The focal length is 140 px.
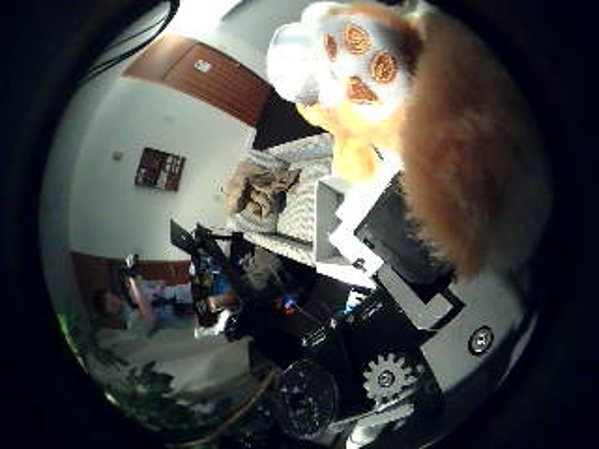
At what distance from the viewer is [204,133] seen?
1.83m

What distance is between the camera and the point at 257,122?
2495mm

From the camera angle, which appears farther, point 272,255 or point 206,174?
point 206,174

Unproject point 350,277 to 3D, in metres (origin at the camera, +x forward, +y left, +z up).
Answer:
(0.443, -0.183, -0.192)

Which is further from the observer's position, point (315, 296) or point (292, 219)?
point (315, 296)

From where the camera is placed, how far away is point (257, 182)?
0.93 meters

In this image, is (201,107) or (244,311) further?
(201,107)

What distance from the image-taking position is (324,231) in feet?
1.30

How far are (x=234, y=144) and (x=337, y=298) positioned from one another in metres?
2.82

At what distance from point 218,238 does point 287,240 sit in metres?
0.69

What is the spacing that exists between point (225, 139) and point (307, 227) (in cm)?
231.1

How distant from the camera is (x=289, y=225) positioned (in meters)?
1.08

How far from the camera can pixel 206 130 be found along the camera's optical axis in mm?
1833

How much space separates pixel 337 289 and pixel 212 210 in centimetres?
223.3

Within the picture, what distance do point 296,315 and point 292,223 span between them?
0.99 metres

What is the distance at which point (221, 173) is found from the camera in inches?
87.17

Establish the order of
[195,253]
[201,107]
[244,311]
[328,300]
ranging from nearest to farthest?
[244,311], [195,253], [328,300], [201,107]

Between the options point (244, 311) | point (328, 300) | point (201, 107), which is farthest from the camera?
point (201, 107)

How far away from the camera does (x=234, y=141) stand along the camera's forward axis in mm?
2263

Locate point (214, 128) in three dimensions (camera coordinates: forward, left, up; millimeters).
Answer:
(1917, 1411, 1594)

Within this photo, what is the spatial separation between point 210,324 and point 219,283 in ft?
1.48

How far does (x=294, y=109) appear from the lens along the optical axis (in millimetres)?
1889

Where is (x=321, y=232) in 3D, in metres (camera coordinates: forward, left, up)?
(0.380, -0.065, -0.032)
